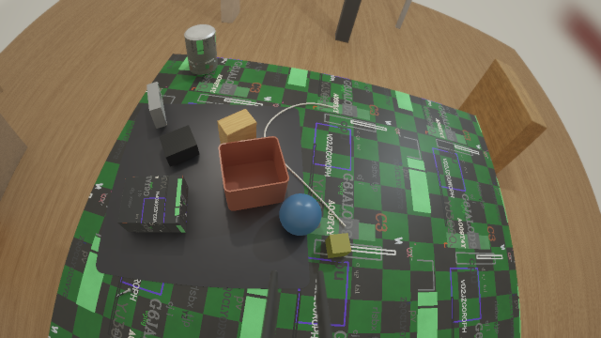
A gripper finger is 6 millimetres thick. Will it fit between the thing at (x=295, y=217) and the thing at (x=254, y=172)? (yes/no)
Yes
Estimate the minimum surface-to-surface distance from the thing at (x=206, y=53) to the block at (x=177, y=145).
189 millimetres
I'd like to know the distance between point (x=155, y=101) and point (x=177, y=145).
112 millimetres
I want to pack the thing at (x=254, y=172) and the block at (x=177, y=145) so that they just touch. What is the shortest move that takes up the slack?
58 millimetres
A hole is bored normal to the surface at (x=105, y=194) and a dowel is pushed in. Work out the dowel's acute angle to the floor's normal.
1°
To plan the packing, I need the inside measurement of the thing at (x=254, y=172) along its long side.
95 millimetres
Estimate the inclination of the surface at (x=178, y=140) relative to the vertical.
90°
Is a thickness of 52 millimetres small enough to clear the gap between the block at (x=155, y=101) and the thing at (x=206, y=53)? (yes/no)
Yes
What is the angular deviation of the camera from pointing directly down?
33°
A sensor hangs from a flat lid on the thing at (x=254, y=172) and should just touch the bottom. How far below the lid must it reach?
69 millimetres
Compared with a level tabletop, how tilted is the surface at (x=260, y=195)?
90°
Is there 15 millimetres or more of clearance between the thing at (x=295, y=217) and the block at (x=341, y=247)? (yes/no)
Yes
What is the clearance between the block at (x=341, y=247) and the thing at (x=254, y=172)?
99 millimetres
